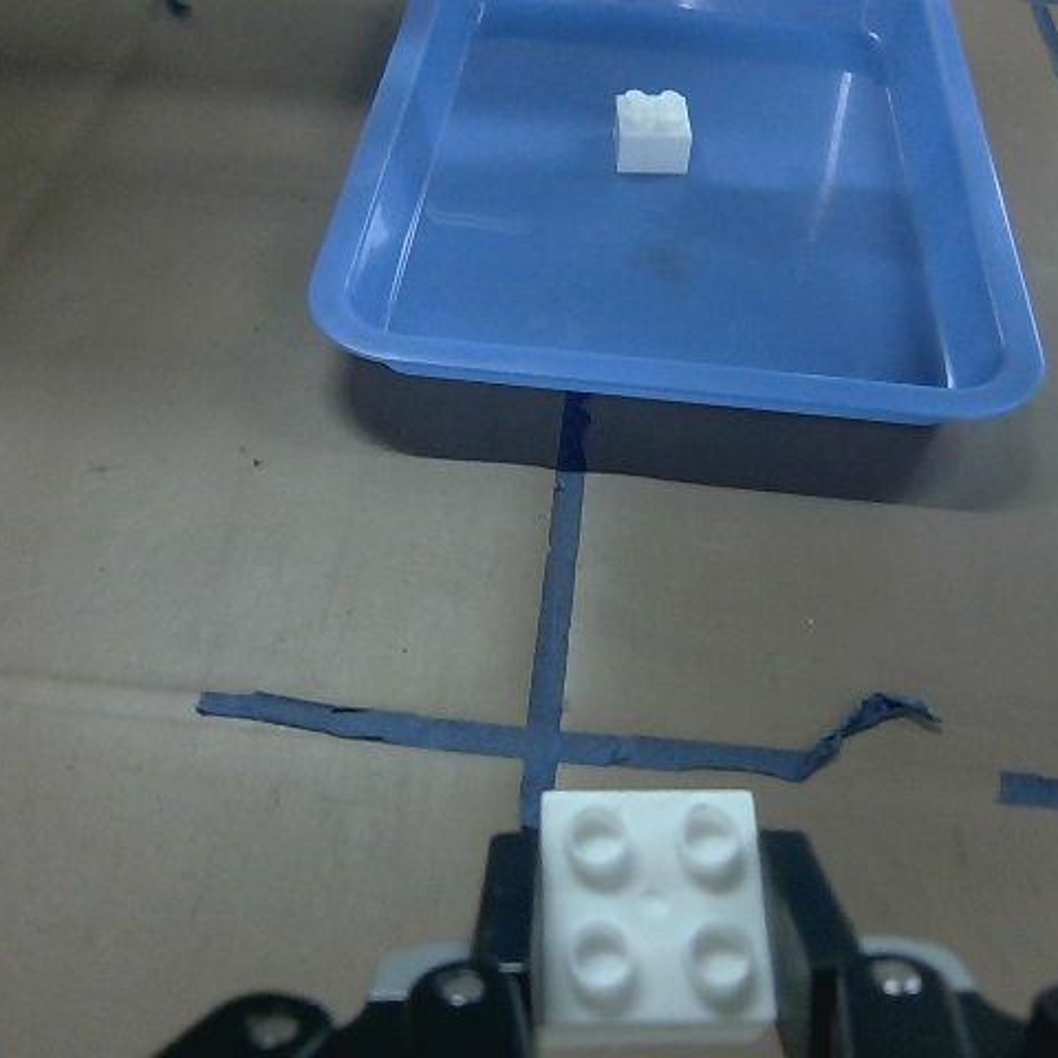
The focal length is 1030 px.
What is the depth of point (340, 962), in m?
0.261
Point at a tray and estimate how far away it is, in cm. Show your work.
Pixel: (825, 270)
Endpoints: (336, 211), (1003, 211)
Size in pixels = 1003 - 336 = 667 px
True size: about 26.4 cm
Distance from the camera = focal length * true size / size in pixels = 1030 * 26.4 / 667 = 40.8 cm
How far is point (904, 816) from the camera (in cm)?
29.1
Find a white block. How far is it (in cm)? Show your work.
Pixel: (653, 122)
Endpoints: (653, 95), (653, 173)
Size in pixels = 173 - 95 = 78 px
True size: about 3.7 cm
Distance from the camera = focal length * true size / size in pixels = 1030 * 3.7 / 78 = 48.9 cm
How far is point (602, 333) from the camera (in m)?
0.403
